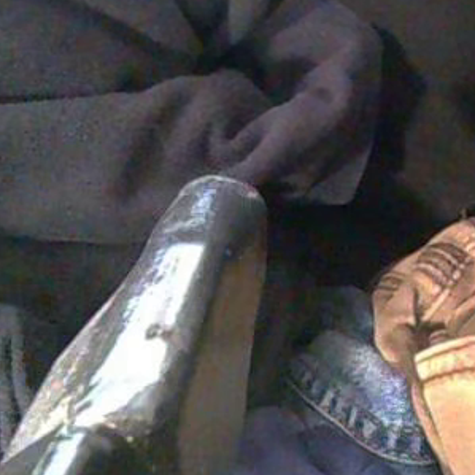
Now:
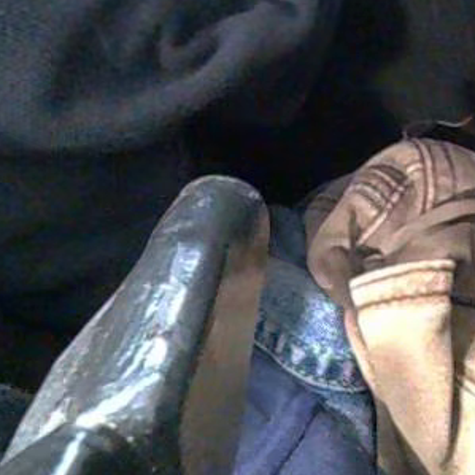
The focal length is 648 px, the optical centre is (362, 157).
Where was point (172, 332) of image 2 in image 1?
on the gripper
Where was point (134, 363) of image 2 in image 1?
on the gripper
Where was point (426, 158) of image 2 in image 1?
out of view
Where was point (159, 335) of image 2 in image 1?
on the gripper
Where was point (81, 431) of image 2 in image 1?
on the gripper
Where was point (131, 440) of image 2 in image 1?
on the gripper
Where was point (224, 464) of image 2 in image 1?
on the gripper
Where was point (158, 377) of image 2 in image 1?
on the gripper
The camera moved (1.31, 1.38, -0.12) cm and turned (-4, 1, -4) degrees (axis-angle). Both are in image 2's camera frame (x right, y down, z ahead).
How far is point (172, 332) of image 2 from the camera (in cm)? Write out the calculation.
Same point in image 1: it moves with the camera, so can't triangulate
Depth ≈ 6.3 cm
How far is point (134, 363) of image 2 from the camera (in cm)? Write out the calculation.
Same point in image 1: it moves with the camera, so can't triangulate
Depth ≈ 6.0 cm
